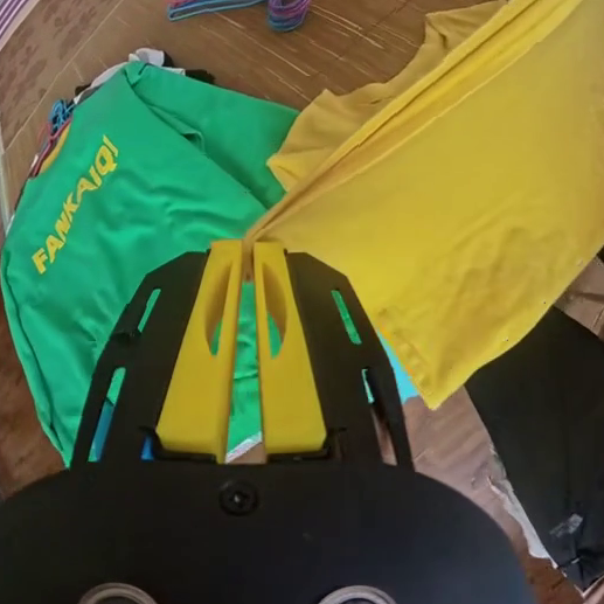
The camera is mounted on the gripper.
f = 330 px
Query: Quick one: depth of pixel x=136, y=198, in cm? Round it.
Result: The depth of pixel x=136, y=198 is 42 cm.
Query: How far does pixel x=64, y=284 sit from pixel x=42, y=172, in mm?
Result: The distance from pixel x=42, y=172 to pixel x=64, y=284 is 274 mm.
